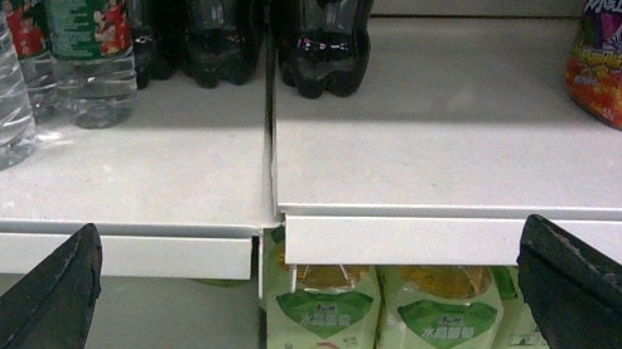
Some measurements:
- Camera view: the purple packet left or right of the gripper?
= right
- How far ahead of your fingertips is the purple packet, counting only the way the gripper faces? Report lengths in cm. Number only.
= 29.1
